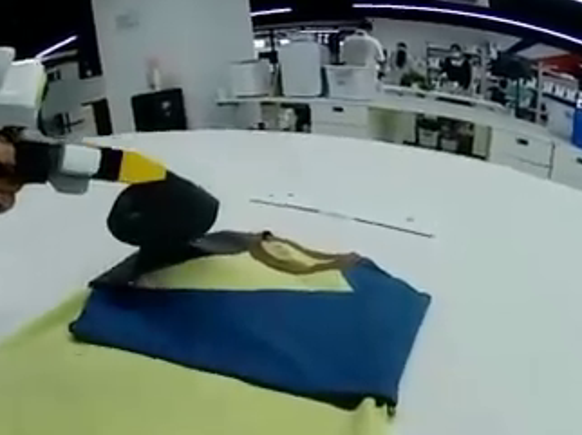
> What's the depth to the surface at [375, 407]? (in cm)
Maybe 23.5cm.
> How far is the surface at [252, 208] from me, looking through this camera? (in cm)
Around 60.0cm.
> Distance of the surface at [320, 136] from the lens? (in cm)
About 117.7cm from the camera.
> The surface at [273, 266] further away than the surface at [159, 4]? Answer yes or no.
No.
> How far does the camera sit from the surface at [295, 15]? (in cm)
Close to 585.2cm.
